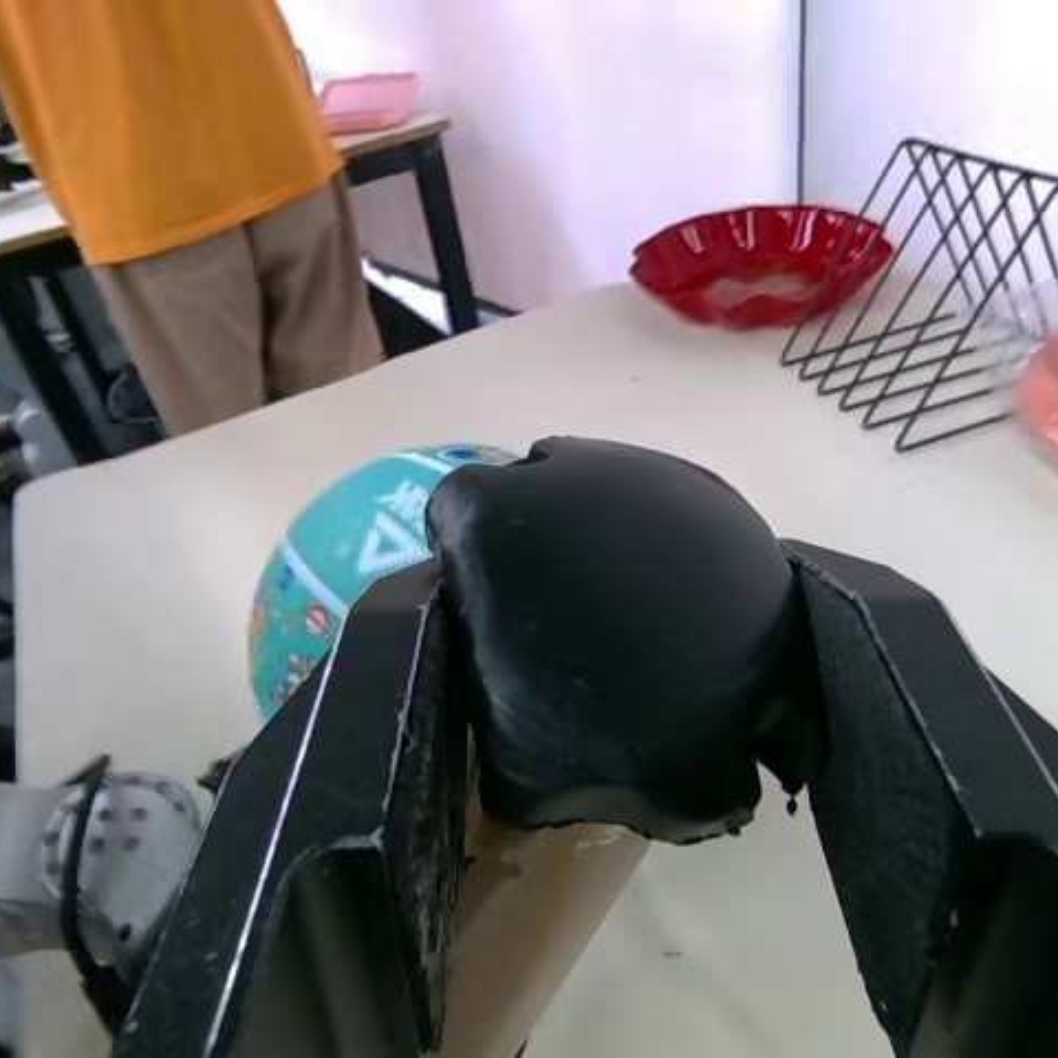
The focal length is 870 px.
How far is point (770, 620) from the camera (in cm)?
8.1
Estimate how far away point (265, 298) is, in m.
1.25
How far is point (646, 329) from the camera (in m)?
0.78
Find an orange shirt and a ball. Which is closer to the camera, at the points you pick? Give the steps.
Orange shirt: pixel (122, 71), depth ≈ 98.0 cm
Ball: pixel (355, 534), depth ≈ 32.9 cm
Depths: 32.9 < 98.0
Closer to the camera: ball
